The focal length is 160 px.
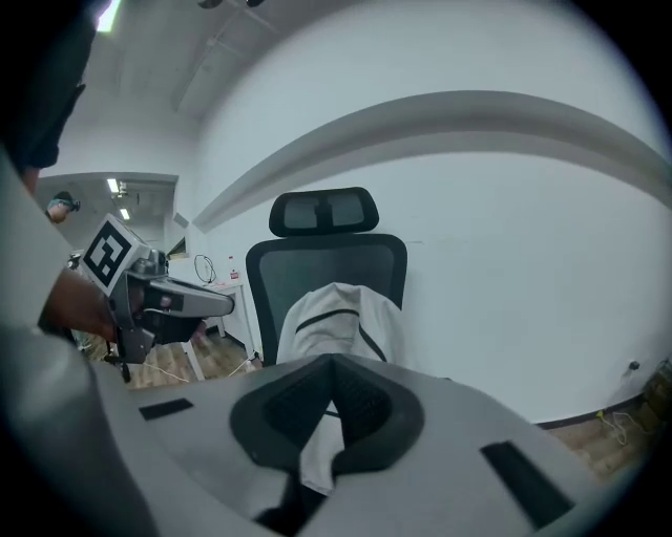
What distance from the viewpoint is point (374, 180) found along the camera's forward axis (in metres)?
0.581

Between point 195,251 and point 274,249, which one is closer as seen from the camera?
point 274,249

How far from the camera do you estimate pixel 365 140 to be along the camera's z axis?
569 millimetres

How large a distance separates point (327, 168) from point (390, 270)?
1.851 ft

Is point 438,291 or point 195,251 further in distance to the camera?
point 195,251

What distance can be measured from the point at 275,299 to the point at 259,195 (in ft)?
2.749

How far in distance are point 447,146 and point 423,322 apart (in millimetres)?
657

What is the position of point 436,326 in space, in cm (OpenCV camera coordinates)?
(36.4, 21.4, 50.9)

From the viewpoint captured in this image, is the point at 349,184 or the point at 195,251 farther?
the point at 195,251

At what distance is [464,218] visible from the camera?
0.433 metres

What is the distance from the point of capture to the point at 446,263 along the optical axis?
0.481 m

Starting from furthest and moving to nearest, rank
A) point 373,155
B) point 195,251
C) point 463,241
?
point 195,251 > point 373,155 > point 463,241

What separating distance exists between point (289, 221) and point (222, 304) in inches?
14.90

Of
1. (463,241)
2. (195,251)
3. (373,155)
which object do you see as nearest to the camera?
(463,241)

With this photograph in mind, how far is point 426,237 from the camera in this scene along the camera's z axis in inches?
19.99

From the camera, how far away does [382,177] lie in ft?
1.842

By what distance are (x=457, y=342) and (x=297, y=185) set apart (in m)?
1.025

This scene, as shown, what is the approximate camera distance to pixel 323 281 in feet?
1.668

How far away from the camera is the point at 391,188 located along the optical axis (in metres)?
0.552

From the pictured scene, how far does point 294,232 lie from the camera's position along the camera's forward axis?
0.506 m

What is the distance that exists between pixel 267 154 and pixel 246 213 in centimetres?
52.7

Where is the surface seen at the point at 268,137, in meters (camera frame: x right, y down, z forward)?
(-0.375, -0.714, 0.681)

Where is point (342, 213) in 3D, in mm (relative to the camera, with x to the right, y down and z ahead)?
(19, -180, 501)
